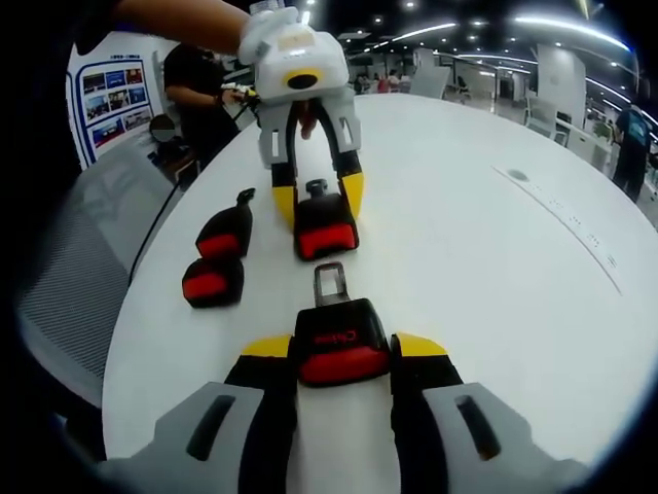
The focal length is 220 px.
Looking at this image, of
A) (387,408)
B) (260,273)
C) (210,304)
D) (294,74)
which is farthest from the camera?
(260,273)

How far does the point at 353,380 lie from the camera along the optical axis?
9.7 centimetres

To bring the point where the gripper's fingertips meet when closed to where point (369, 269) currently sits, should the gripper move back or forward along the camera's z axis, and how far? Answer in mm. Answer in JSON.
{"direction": "forward", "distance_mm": 45}

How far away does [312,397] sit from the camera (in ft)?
0.338

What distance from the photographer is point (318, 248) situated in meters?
0.175

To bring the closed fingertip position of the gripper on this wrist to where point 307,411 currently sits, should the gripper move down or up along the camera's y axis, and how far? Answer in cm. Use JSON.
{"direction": "down", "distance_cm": 3.4}

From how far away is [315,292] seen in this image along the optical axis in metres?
0.158

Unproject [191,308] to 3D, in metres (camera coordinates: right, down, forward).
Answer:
(-0.133, 0.060, 0.163)

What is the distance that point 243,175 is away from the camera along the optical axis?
1.267ft

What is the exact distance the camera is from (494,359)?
9.5cm

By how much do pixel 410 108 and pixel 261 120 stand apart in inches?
32.59

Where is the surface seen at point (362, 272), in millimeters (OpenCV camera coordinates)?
(21, 22, 169)

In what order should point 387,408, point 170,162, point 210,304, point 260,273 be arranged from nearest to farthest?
point 387,408 → point 210,304 → point 260,273 → point 170,162

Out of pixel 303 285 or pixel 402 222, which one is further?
pixel 402 222

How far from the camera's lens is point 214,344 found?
13.5 cm

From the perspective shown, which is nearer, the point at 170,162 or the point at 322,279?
the point at 322,279

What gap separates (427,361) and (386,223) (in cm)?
15.0

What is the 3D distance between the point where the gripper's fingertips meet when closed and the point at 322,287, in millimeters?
48

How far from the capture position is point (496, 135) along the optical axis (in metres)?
0.432

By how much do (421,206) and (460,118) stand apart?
635 millimetres

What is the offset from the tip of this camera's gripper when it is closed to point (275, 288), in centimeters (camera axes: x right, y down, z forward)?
(-5.3, -2.5, 4.4)

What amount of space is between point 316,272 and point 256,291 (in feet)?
0.175

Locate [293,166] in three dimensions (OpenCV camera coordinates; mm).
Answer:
(-40, -73, 193)

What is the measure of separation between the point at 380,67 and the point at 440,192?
229.49 inches

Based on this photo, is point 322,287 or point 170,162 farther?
point 170,162

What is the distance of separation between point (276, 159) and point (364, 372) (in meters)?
0.182

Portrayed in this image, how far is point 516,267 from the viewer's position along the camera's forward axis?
140 millimetres
